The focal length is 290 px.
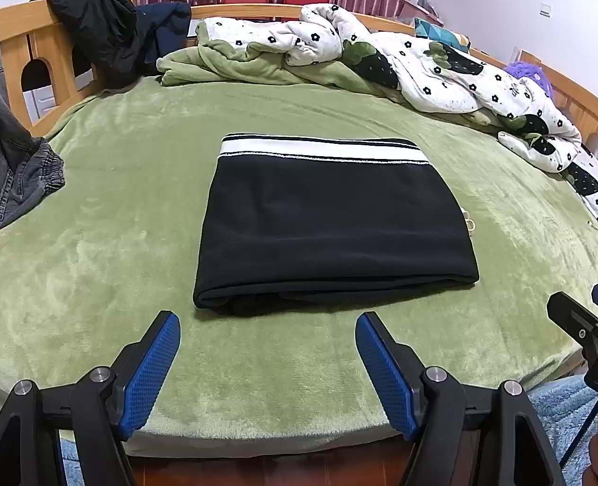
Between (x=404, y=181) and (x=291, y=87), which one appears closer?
(x=404, y=181)

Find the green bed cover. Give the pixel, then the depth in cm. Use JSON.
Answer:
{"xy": [83, 271], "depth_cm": 27.0}

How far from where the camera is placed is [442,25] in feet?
5.295

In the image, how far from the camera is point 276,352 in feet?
0.808

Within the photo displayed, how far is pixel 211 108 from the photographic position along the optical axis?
0.625 m

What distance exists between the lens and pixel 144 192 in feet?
1.255

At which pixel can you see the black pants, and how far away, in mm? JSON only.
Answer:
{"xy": [334, 224], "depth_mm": 324}

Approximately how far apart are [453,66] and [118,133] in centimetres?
99.4

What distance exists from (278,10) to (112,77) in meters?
0.663

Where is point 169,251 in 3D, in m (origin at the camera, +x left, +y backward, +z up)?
(0.148, -0.309, -0.011)

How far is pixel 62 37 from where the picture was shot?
0.443 metres

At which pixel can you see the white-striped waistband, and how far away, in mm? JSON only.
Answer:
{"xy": [320, 150], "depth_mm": 410}

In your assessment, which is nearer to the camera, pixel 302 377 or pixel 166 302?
pixel 302 377

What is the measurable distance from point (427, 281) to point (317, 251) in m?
0.132

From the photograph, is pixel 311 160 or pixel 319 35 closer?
pixel 311 160

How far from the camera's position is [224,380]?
0.223 m

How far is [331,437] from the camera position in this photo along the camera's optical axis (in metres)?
0.213

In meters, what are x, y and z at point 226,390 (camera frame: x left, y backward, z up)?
(0.058, -0.218, -0.124)

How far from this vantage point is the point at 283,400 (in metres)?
0.220

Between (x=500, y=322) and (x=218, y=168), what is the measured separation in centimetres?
43.4
